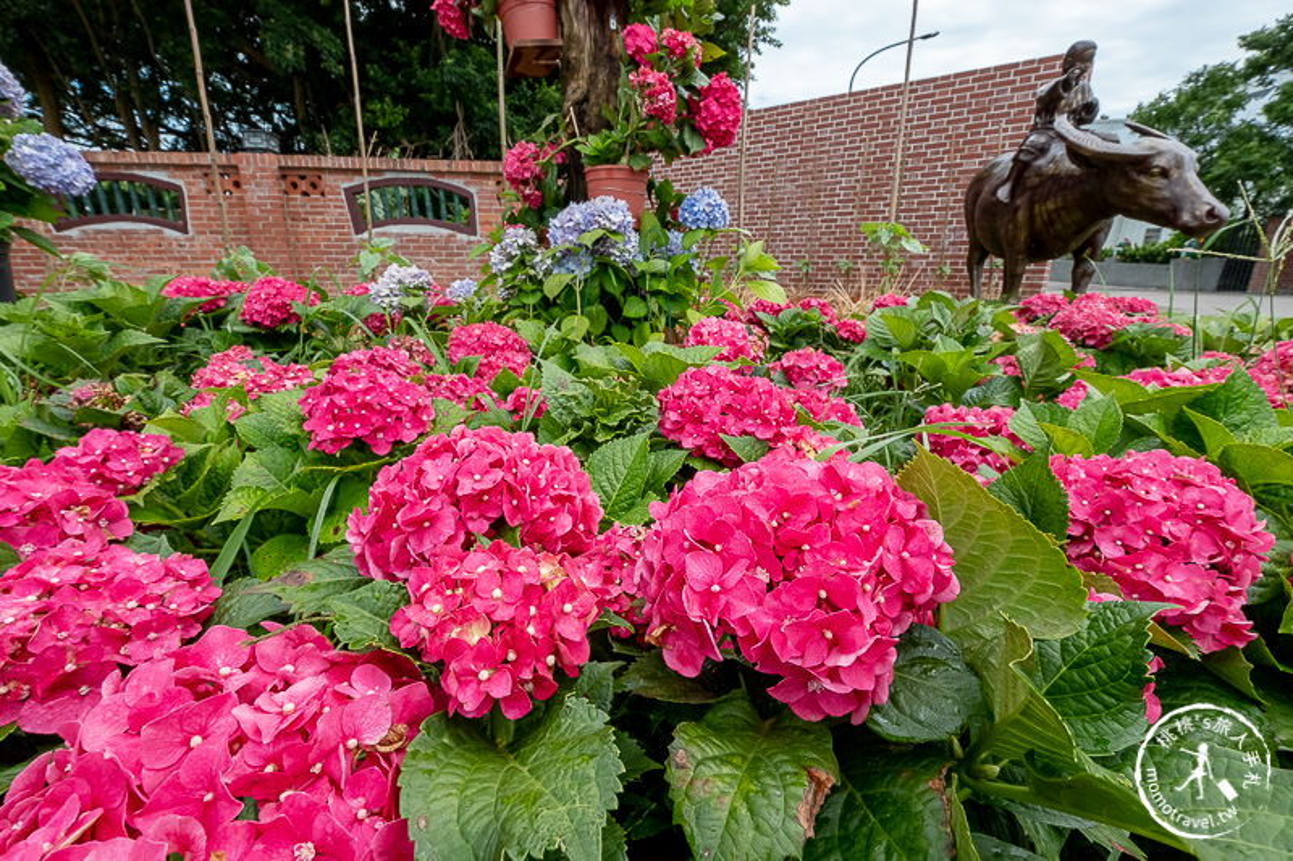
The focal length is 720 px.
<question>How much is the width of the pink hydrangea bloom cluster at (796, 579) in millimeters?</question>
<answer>175mm, roughly.</answer>
